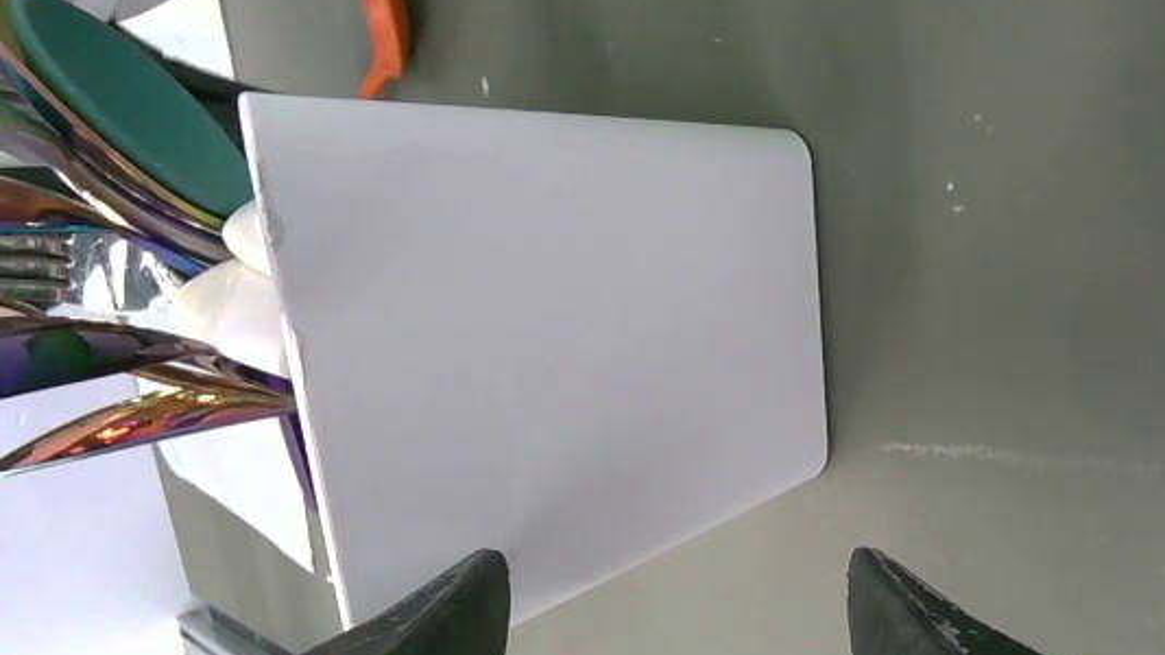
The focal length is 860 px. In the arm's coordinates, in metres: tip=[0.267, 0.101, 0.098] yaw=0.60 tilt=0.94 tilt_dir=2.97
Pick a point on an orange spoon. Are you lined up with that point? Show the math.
Orange spoon: at (385, 7)
Going straight down, the gripper lands at: (929, 464)
Offset right in the image ≈ -0.219 m
Offset up in the image ≈ 0.128 m
Image right, in the arm's axes = (cos(yaw), sin(yaw)) = (cos(0.60), sin(0.60)) = (0.825, 0.565)
Image up, in the arm's axes = (-sin(yaw), cos(yaw)) = (-0.565, 0.825)
Move = offset right · image right + offset up · image up = -0.219 · (0.825, 0.565) + 0.128 · (-0.565, 0.825) = (-0.253, -0.018) m
Target = tip + move = (0.267, 0.101) + (-0.253, -0.018) = (0.014, 0.083) m
Distance to move = √((-0.253)² + (-0.018)²) = 0.254 m
Lined up (within 0.02 m)? 0.254 ≥ 0.02, so no
